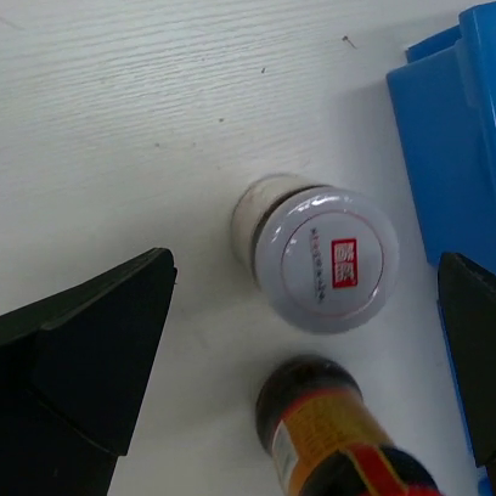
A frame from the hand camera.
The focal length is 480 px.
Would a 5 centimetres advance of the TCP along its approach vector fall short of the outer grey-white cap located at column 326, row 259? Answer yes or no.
No.
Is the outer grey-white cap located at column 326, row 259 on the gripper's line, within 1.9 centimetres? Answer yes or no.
No.
